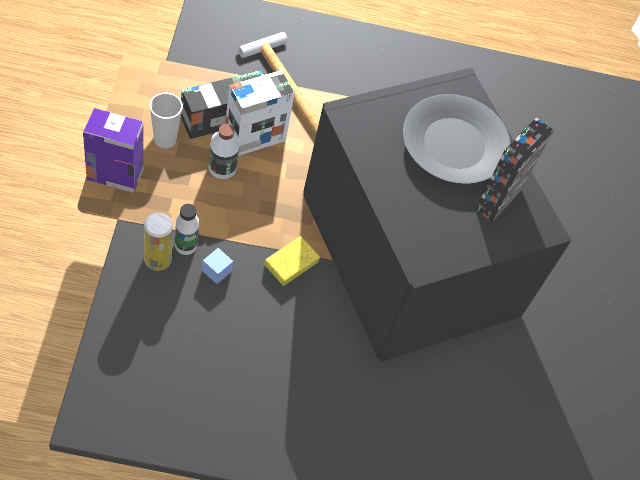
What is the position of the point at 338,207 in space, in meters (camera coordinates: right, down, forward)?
(0.035, -0.061, 2.043)

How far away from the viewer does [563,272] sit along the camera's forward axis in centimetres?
222.0

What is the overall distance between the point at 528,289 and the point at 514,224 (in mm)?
184

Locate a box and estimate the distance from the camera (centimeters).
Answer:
[514,169], 176.7 centimeters

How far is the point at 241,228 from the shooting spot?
2.167 metres

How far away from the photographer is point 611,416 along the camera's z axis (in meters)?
2.067

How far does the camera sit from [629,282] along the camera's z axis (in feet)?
7.317

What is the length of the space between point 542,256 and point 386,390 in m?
0.387

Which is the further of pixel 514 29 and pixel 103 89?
pixel 514 29

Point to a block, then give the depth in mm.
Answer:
(217, 265), 2070 mm

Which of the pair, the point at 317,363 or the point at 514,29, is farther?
the point at 514,29

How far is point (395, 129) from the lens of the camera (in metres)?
1.973

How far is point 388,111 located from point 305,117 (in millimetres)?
355

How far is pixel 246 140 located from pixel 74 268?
0.874 metres

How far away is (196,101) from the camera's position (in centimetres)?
219.9

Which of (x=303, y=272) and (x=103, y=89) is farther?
(x=103, y=89)

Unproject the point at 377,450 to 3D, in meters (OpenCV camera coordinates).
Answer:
(0.104, 0.382, 1.967)

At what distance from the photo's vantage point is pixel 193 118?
2.202m

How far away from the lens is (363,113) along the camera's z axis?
1982mm
